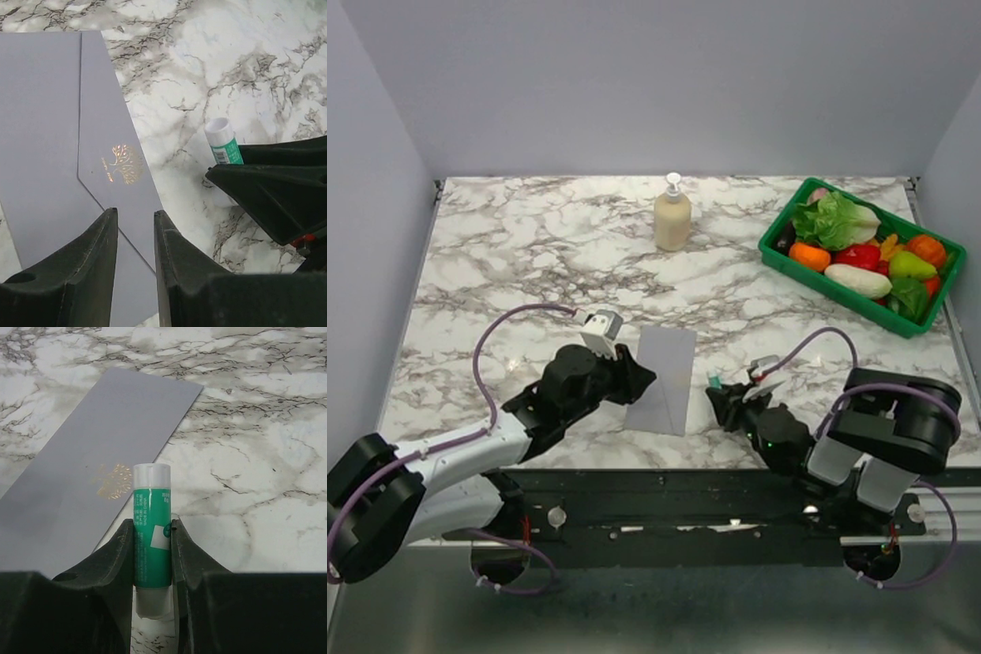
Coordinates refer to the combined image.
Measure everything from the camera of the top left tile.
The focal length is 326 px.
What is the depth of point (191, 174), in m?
0.281
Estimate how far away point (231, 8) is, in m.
0.361
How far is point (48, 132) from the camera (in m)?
0.222
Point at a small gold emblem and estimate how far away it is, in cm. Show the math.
Pixel: (123, 164)
Edge pixels: (115, 145), (131, 184)
Apparent size = √((131 − 115)² + (184 − 145)²) = 42 px
Physical size ≈ 3.1 cm
Distance from the camera = focal length × physical size ÷ apparent size = 326 × 3.1 ÷ 42 = 24.1 cm
